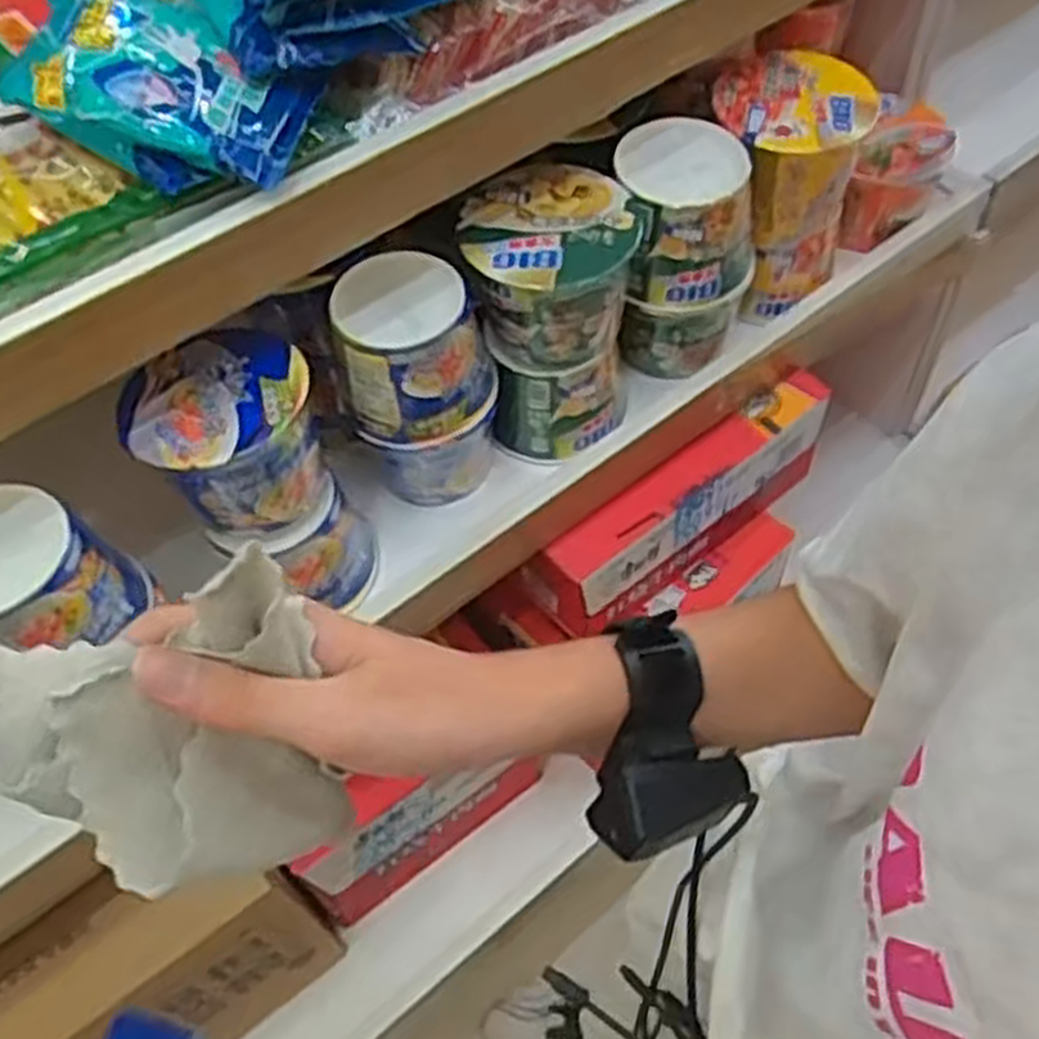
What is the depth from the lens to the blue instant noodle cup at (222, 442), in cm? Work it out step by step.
Edge pixels: (117, 432), (319, 432)
Real span parallel to the image plane ≈ 15.2 cm
Span in pixels = 319 - 117 = 202 px
Focal length ≈ 1020 px
Depth = focal length · real span / span in pixels = 1020 · 15.2 / 202 = 76.8 cm
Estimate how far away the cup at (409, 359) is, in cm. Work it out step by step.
Edge pixels: (408, 250), (408, 444)
Real span parallel to the image plane ≈ 15.7 cm
Span in pixels = 444 - 250 = 194 px
Depth = focal length · real span / span in pixels = 1020 · 15.7 / 194 = 82.5 cm
